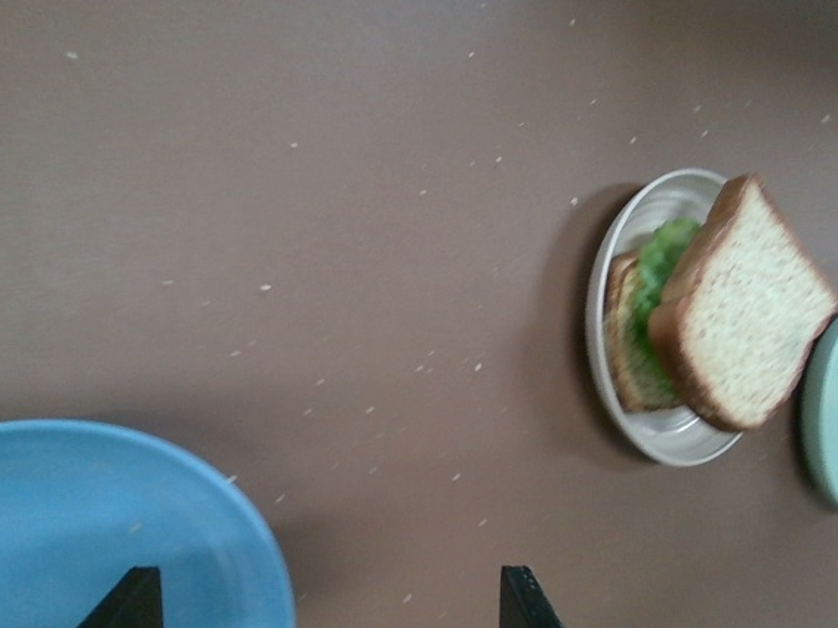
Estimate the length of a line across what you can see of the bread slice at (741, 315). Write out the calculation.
Actual size ≈ 12.9 cm
Endpoints: (688, 405), (791, 232)
Apparent size = √((791 − 688)² + (405 − 232)²) = 201 px
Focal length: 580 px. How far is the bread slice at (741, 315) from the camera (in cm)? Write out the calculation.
Distance from the camera = focal length × actual size ÷ apparent size = 580 × 12.9 ÷ 201 = 37.2 cm
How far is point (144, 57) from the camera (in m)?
0.241
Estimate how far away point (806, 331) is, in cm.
36.8
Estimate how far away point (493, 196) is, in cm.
33.2
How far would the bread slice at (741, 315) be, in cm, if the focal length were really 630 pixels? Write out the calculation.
Distance from the camera = focal length × actual size ÷ apparent size = 630 × 12.9 ÷ 201 = 40.4 cm
